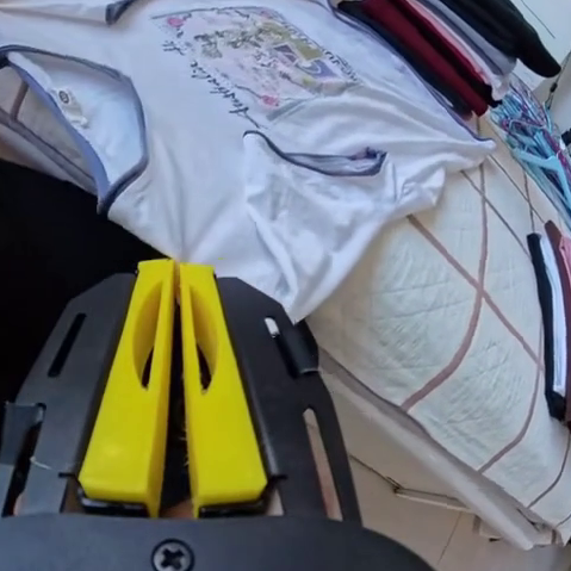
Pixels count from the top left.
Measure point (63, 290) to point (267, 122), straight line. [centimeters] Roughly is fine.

Just about 24 cm.

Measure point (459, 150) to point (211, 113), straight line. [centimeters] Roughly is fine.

Just about 40 cm.

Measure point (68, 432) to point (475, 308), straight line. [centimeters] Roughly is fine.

Just about 42 cm.

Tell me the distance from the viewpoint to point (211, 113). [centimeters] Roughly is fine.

I'd estimate 29 cm.

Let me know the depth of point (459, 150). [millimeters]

Maybe 487 mm.

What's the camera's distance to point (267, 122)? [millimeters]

The camera is 309 mm from point (267, 122).

